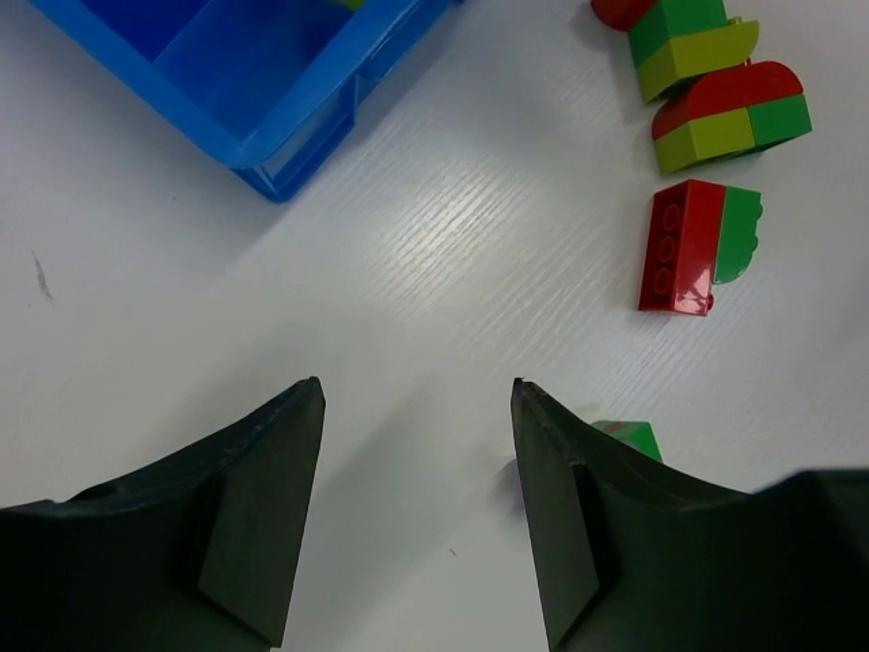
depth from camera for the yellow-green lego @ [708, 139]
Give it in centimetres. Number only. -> 25.1
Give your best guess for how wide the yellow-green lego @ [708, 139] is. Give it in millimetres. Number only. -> 20
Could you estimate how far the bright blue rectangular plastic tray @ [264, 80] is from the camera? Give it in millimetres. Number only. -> 250
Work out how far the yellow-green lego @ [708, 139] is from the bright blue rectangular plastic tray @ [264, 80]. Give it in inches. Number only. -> 8.4
